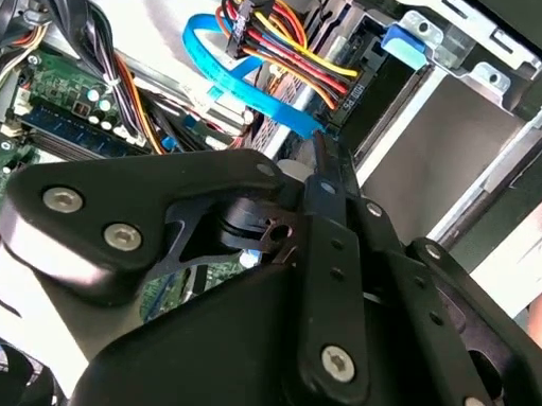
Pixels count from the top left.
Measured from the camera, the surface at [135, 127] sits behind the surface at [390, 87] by 108 millimeters.
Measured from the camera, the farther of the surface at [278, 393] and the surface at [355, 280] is the surface at [355, 280].
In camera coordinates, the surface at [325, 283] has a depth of 82 millimeters.
